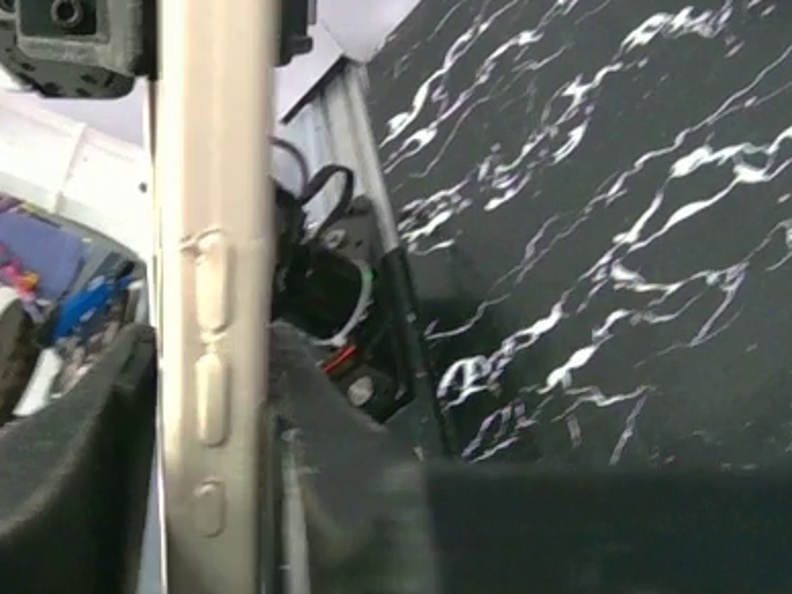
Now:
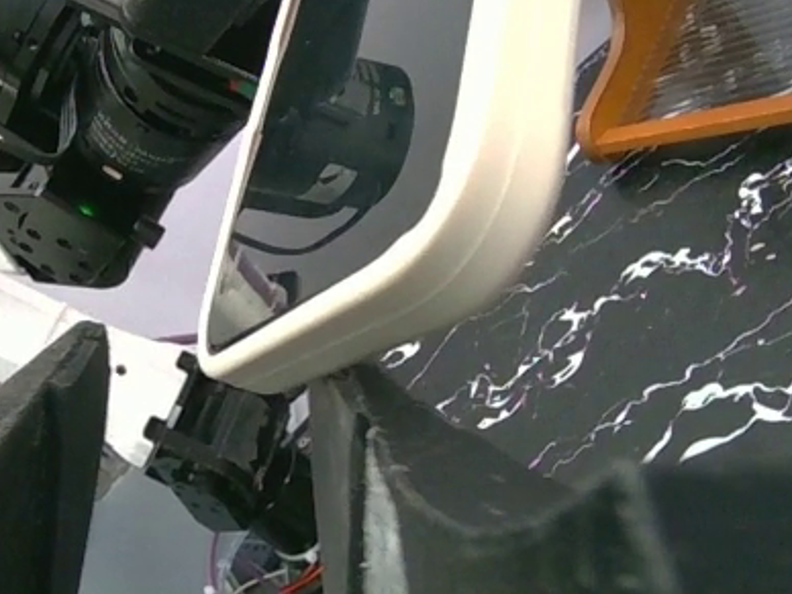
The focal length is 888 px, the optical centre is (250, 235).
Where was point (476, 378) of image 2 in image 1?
[485, 160]
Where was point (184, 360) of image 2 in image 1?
hidden
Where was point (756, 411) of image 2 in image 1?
[738, 173]
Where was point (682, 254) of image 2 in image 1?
[683, 15]
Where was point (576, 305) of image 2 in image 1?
[579, 78]
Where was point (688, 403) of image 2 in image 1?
[677, 170]
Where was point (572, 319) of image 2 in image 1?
[575, 93]
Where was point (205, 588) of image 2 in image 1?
hidden
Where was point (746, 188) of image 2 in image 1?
out of view
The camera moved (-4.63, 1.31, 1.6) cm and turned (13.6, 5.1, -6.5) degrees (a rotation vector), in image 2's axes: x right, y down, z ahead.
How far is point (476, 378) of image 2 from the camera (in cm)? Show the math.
Match in image 1: (485, 160)
Lens distortion: small
Without the rotation = (485, 160) rotated by (-13.6, -5.1, 6.5) degrees = (399, 394)
Disparity in x = 399 - 476 = -77 px
Pixels from centre = 399 - 250 = 149 px
Depth = (focal length · move right - pixels from centre · move ahead) / disparity = (888 · (-4.63) - 149 · 1.6) / (-77) = (-4111.44 - 238.4) / (-77) = -4349.84 / (-77) = 56.5 cm
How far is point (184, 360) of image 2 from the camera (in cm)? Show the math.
Match in image 1: hidden, so can't triangulate
Depth by eye ≈ 53.0 cm
